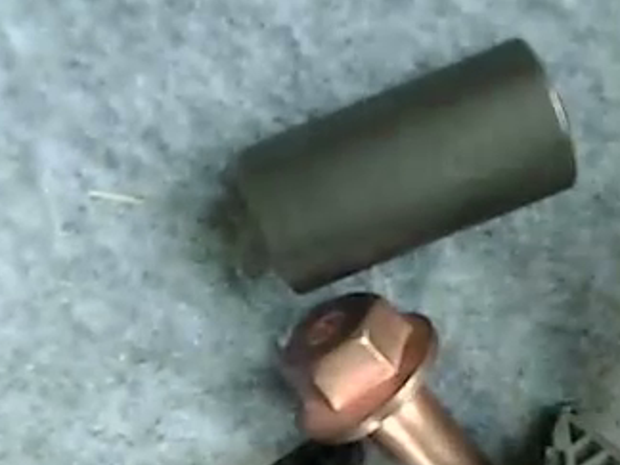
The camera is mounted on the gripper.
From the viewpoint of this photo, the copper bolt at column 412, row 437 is 10.8 centimeters away.
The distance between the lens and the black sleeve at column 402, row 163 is 9.0 centimeters.
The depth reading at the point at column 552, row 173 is 9.1 centimeters.
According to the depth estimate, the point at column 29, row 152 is 10.6 centimeters from the camera.
